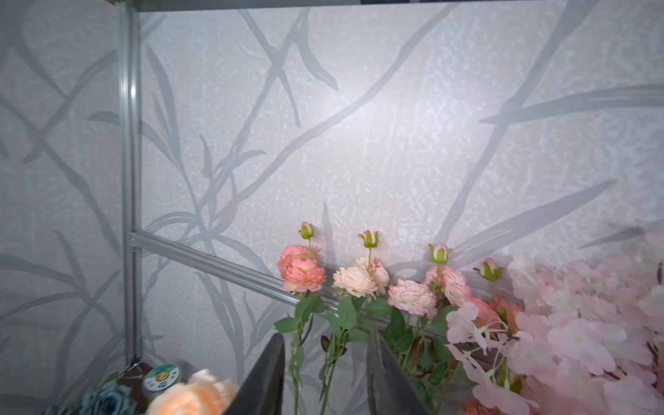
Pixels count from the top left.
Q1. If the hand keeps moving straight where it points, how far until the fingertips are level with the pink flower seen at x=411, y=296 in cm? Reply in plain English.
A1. Roughly 20.8 centimeters.

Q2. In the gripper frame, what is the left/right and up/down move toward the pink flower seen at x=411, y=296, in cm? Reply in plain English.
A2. It's 13.5 centimeters right and 18.9 centimeters down in the gripper's frame.

